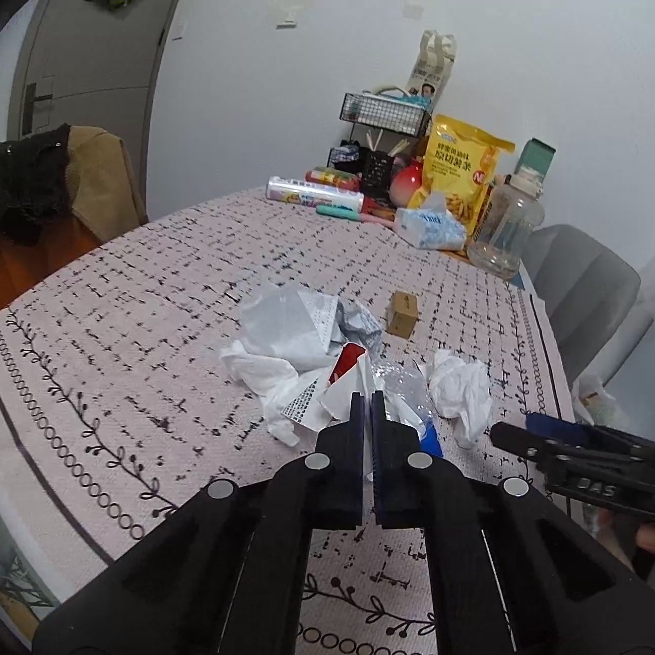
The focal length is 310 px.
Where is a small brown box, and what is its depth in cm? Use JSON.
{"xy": [402, 315], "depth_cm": 32.7}
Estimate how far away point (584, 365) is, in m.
0.632
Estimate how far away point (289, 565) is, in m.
0.045
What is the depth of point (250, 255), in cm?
39.6
